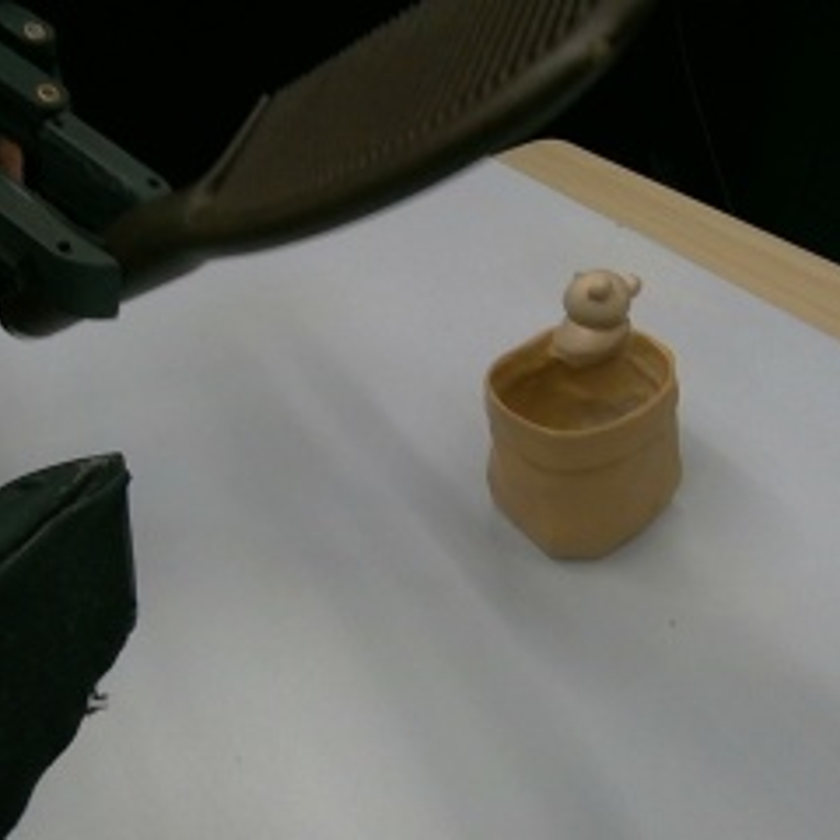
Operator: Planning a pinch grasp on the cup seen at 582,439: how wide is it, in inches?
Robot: approximately 2.9 inches
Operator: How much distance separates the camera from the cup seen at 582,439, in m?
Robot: approximately 0.278 meters
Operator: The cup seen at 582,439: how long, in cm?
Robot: approximately 11.6 centimeters
